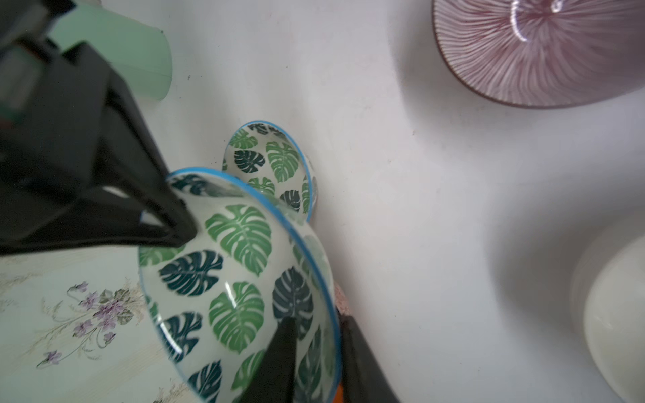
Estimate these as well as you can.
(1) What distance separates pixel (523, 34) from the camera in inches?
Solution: It's about 5.6in away.
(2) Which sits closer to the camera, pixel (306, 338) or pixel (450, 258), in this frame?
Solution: Pixel (306, 338) is the nearer one.
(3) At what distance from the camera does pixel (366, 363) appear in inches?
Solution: Maybe 2.7in.
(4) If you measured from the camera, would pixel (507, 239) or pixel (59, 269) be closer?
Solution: The closer one is pixel (507, 239).
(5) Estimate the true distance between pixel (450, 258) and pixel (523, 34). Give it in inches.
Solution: 6.1in or so.
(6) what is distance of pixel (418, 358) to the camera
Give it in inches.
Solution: Estimated at 8.9in.
